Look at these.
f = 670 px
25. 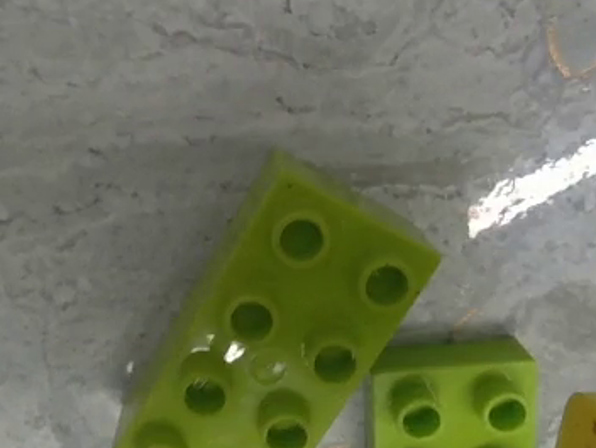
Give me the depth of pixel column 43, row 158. 121 millimeters
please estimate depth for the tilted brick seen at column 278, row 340 117 millimeters
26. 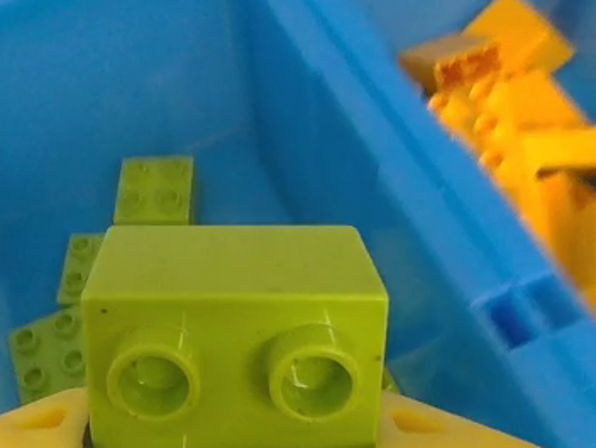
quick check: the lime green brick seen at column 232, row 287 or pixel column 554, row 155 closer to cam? The lime green brick seen at column 232, row 287
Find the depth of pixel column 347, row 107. 178 millimeters
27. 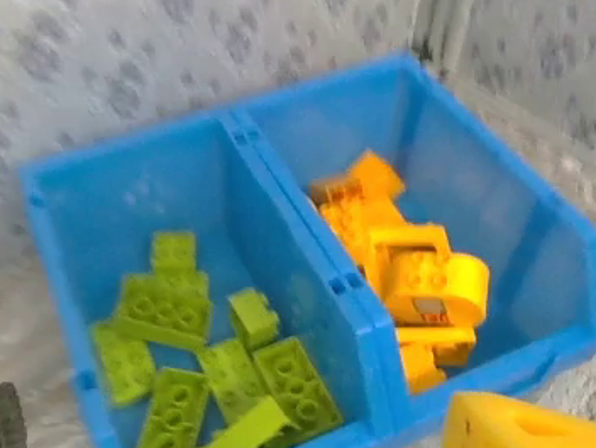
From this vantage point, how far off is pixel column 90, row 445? 422 millimeters
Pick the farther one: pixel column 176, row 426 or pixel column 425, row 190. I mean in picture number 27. Pixel column 425, row 190
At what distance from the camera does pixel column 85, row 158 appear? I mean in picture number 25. 122 millimeters
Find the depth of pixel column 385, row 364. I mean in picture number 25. 136 millimeters
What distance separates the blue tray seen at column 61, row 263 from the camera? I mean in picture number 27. 377 millimeters
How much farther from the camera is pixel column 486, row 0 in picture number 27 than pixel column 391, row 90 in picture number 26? 514 millimeters
